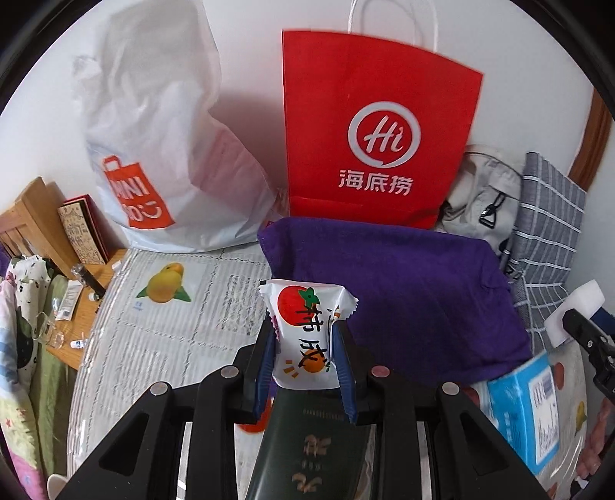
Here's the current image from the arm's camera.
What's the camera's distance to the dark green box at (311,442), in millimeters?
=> about 135 mm
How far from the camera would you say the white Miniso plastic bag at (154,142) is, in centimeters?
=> about 15.6 cm
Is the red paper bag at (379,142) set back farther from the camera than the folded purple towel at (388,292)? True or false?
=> false
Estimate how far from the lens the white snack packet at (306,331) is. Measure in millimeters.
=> about 110 mm
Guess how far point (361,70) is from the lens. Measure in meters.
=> about 0.169 m
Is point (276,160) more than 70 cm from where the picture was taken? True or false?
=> false
